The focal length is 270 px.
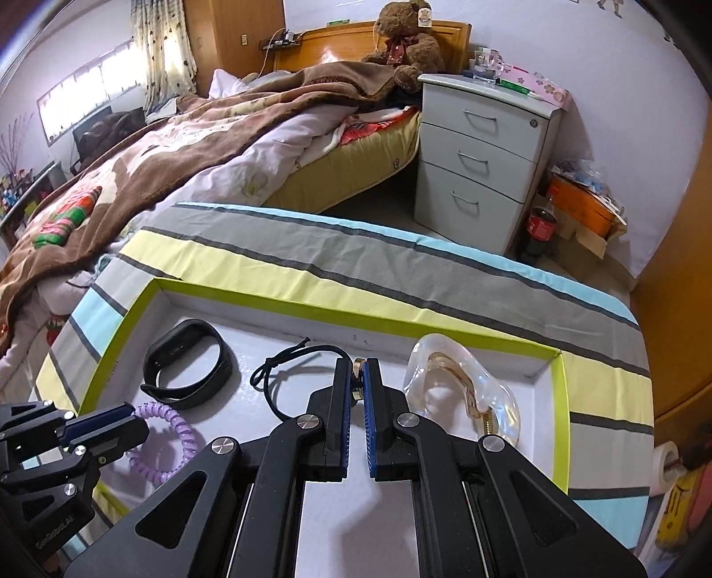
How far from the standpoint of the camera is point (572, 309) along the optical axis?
172mm

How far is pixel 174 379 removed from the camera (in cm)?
14.9

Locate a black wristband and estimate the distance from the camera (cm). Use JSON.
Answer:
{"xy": [187, 365], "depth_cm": 15.6}

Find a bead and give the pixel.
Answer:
[358,390]

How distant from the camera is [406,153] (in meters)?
0.788

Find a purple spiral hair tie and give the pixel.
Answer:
[169, 445]

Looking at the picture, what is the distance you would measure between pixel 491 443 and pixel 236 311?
0.157m

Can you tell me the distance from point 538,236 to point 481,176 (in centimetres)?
28.9

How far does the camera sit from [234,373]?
15.3cm

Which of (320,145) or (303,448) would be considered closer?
(303,448)

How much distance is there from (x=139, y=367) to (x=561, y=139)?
4.227 feet

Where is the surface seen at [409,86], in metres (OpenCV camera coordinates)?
(0.180, -0.691, 0.678)

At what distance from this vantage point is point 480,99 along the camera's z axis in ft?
1.762

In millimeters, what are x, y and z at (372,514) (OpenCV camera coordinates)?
(9, 107, 104)

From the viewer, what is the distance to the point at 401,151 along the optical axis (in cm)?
77.3

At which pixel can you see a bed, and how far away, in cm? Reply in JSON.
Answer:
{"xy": [178, 147], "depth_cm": 64.0}

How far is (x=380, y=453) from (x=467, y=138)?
33.22 inches

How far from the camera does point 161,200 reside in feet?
1.399

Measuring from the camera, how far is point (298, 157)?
1.946ft

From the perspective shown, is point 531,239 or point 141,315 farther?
point 531,239

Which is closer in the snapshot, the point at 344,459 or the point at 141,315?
the point at 344,459
